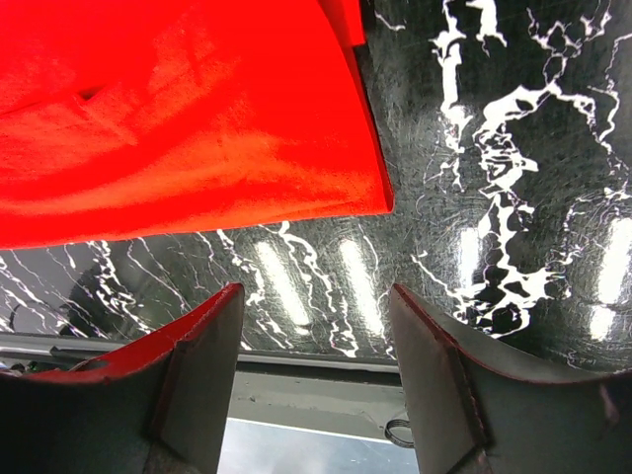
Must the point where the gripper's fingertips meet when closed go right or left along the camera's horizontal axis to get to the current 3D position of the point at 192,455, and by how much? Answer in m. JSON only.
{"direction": "left", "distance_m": 0.028}

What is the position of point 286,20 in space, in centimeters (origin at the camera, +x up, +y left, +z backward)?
(9.0, 1.3, -15.6)

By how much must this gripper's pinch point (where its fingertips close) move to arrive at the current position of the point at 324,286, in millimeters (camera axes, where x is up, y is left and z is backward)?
(-14, -5, -133)

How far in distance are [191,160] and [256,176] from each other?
38 mm

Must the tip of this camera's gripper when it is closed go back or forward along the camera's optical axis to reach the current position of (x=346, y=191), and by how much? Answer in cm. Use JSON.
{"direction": "forward", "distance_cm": 5.7}

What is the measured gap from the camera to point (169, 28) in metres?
0.168

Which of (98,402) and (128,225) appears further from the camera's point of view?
(128,225)

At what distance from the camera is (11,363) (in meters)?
0.571

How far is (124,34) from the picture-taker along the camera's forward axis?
18.1 cm

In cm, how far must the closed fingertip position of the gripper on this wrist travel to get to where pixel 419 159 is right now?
9.2

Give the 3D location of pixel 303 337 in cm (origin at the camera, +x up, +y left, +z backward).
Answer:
(-8.4, 1.4, -33.7)

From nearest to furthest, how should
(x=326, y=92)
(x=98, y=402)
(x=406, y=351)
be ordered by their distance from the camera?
(x=98, y=402) < (x=406, y=351) < (x=326, y=92)

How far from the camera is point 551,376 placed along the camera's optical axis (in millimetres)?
62

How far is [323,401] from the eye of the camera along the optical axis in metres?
0.406

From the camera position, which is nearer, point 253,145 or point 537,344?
point 253,145

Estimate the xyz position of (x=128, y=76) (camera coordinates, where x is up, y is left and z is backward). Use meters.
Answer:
(0.079, 0.092, -0.184)

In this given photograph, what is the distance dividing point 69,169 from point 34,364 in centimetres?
43.1

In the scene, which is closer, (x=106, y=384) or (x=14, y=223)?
(x=106, y=384)

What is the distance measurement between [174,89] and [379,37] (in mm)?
101

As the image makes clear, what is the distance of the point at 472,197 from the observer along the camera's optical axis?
20.2cm

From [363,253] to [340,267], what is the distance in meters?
0.023

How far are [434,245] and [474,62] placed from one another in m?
0.105

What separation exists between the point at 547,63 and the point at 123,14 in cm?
18.5

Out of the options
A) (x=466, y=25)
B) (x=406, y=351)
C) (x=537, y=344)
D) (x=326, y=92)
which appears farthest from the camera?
(x=537, y=344)

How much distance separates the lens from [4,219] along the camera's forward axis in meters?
0.316

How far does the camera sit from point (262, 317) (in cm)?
33.1

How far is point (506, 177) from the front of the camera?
19.0 centimetres
